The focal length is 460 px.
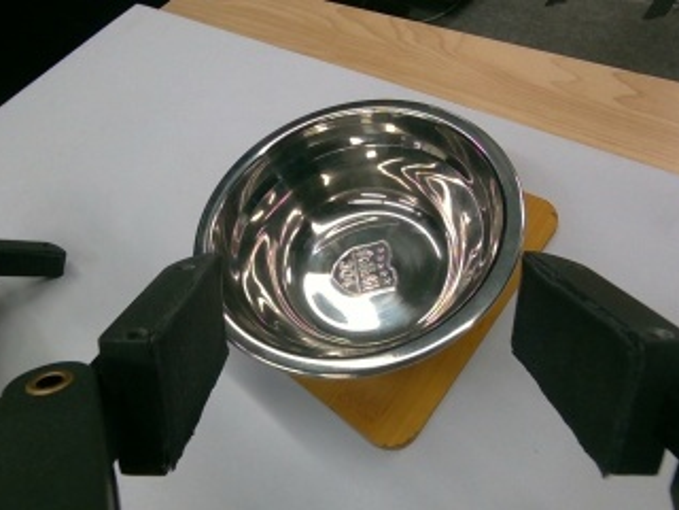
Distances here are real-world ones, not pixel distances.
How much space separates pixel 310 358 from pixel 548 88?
0.815ft

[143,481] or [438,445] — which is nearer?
[438,445]

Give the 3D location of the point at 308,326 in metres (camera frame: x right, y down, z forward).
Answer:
(-0.014, 0.032, 0.211)

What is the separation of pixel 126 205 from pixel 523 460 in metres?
0.273

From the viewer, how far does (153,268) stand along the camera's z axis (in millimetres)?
269

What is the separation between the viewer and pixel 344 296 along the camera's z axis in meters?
0.222

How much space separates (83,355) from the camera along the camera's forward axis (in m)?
0.248

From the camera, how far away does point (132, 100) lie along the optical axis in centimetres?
37.4

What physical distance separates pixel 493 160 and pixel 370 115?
0.065 metres

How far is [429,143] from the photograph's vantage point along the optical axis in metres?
0.217

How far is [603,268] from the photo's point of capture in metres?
0.206

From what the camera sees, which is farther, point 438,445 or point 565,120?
point 565,120

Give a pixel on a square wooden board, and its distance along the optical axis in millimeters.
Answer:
(393, 409), 191 millimeters

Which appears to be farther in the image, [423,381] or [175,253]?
[175,253]

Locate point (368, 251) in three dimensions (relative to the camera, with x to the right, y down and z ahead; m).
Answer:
(0.014, -0.002, 0.232)

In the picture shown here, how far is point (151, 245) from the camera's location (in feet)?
0.917

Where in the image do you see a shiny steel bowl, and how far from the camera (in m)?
(366, 228), 0.237 m

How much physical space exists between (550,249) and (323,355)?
0.122 m

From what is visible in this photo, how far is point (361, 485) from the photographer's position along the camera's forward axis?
182mm
